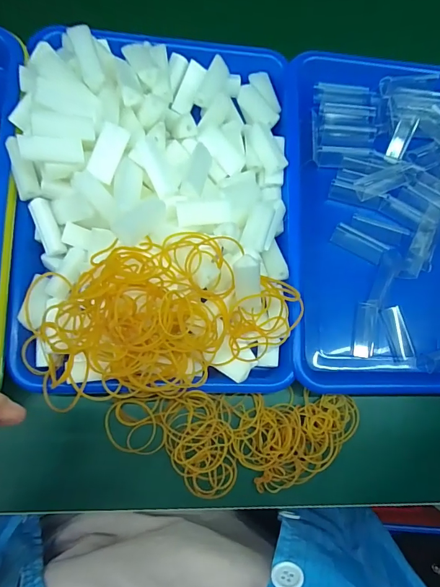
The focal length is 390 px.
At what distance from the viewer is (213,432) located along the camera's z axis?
336 mm

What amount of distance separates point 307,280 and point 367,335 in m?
0.079

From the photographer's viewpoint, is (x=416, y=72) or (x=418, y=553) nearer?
(x=416, y=72)

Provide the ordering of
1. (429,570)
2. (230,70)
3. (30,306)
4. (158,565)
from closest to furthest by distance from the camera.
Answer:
(158,565)
(30,306)
(230,70)
(429,570)

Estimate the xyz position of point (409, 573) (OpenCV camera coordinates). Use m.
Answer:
(0.140, 0.206, 0.252)

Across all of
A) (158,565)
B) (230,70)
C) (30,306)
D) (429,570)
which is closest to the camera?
(158,565)

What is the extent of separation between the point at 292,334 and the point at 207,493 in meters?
0.161

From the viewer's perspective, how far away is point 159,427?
13.33 inches

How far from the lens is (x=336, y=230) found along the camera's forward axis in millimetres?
394

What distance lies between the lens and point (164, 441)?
336mm

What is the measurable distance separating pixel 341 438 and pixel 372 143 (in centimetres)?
29.9

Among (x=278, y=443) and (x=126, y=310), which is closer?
(x=126, y=310)

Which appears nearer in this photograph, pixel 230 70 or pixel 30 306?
pixel 30 306

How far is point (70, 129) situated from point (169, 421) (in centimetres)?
25.5

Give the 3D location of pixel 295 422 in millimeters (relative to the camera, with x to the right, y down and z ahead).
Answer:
(68, 118, 333)

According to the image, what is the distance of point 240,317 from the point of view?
1.134 ft

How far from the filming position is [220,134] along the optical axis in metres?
0.374

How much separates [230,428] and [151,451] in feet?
0.239

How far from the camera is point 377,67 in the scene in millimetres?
417

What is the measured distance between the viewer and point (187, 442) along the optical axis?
332 millimetres

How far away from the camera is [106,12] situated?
64.3 centimetres

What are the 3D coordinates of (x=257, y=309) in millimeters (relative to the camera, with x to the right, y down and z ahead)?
(34, 17, 341)

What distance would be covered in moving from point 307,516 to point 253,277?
0.239 meters
